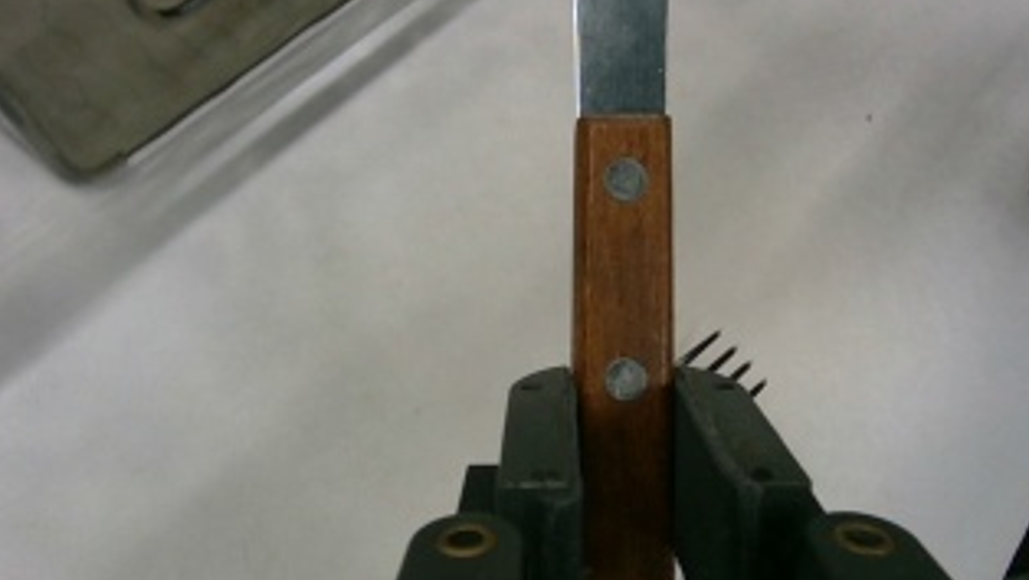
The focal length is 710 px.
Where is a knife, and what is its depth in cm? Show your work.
Position in the image: (624, 267)
Edges: (575, 376), (670, 376)
Size in the image = 670 - 575 = 95 px
Actual size: about 1.2 cm
Depth = focal length * actual size / size in the image = 710 * 1.2 / 95 = 9.0 cm
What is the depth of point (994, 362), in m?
0.21
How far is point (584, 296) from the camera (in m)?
0.09
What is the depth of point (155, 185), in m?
0.18
